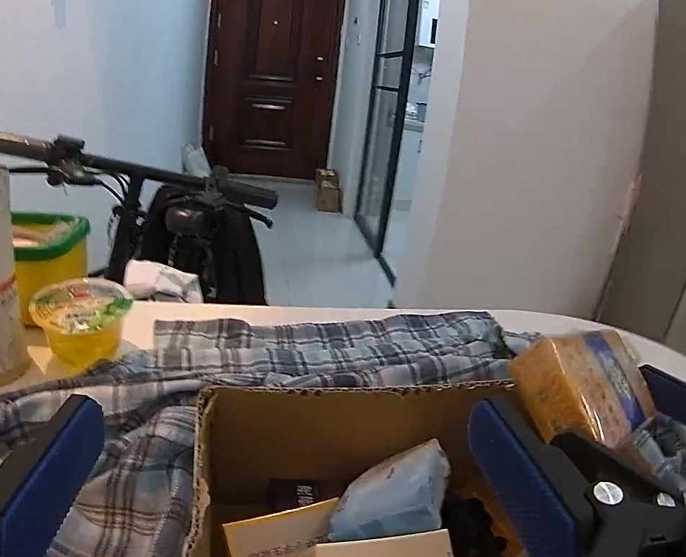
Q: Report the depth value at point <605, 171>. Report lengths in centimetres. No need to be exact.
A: 155cm
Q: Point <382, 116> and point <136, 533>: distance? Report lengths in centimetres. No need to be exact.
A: 281cm
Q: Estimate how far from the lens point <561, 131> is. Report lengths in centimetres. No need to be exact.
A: 146cm
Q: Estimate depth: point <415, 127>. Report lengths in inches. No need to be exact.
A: 95in
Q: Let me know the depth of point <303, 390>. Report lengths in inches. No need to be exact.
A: 8in
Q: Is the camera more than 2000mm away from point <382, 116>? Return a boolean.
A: true
